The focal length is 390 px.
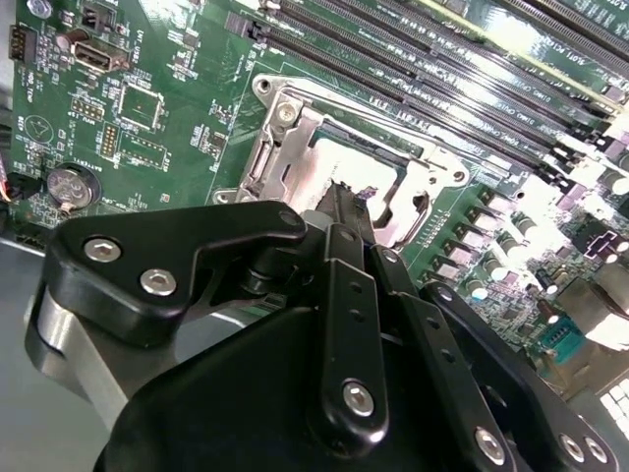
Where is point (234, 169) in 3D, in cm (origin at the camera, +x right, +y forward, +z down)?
(-3.6, 17.7, -2.9)

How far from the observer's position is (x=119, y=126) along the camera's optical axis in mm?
168

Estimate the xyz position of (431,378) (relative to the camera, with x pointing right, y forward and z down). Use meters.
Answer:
(0.024, 0.077, 0.029)

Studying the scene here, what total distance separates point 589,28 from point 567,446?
0.145 metres

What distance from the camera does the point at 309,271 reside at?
4.36 inches

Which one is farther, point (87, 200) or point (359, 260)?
point (87, 200)

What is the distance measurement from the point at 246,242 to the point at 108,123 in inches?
4.43

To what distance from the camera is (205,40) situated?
0.491ft

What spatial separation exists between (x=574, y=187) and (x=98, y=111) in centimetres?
20.1

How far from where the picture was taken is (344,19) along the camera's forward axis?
0.142 m

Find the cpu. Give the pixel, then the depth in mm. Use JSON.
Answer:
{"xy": [359, 166], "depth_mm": 165}

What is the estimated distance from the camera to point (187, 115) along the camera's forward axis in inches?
6.48

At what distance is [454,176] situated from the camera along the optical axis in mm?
176

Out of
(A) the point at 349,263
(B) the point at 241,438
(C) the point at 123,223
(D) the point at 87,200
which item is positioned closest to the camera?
(B) the point at 241,438

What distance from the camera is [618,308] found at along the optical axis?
18.5cm

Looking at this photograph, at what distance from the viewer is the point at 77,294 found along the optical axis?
2.68 inches

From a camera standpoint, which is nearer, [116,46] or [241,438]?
[241,438]

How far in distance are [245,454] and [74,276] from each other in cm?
4.1
